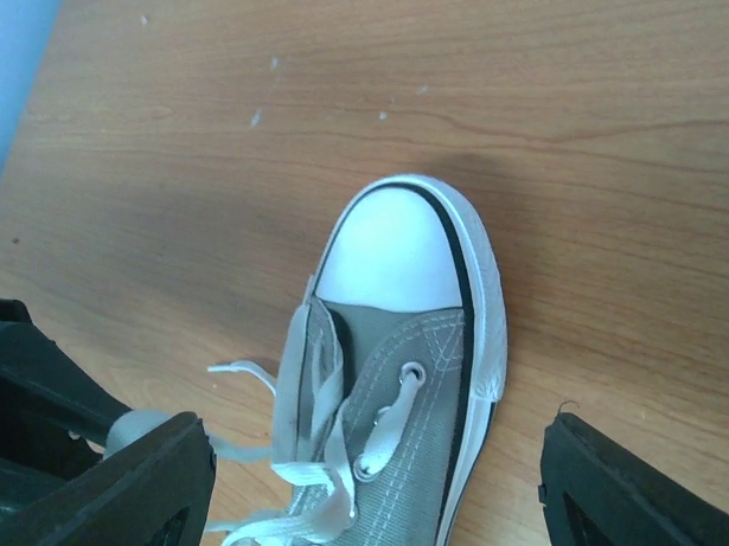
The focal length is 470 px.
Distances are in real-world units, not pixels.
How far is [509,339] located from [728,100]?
115 millimetres

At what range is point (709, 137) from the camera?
6.36 inches

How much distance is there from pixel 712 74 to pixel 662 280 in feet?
0.254

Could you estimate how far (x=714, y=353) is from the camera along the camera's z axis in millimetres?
149

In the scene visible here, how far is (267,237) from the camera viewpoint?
275 mm

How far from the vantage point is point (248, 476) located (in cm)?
24.5

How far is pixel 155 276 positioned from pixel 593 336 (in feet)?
0.928

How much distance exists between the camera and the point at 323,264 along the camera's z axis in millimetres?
202

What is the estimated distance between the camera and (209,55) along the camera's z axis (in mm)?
350

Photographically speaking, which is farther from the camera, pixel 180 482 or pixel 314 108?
pixel 314 108

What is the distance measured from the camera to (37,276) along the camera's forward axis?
17.07 inches

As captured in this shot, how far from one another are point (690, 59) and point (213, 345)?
0.270 m

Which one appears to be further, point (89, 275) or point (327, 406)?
point (89, 275)

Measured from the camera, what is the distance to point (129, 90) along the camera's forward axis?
1.346 ft

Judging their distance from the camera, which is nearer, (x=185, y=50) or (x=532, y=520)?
(x=532, y=520)

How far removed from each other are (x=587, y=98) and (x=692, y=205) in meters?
0.060

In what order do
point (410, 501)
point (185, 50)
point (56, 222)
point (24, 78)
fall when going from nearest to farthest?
point (410, 501), point (185, 50), point (56, 222), point (24, 78)

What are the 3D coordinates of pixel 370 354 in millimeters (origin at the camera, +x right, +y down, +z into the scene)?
(2, 29, 165)

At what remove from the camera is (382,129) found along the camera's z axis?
0.243 metres

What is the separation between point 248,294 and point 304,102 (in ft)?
0.395

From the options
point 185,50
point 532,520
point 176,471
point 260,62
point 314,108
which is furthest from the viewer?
point 185,50

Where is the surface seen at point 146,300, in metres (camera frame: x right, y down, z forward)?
(-0.155, 0.019, 0.330)

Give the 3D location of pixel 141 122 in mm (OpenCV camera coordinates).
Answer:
(-186, -126, 386)
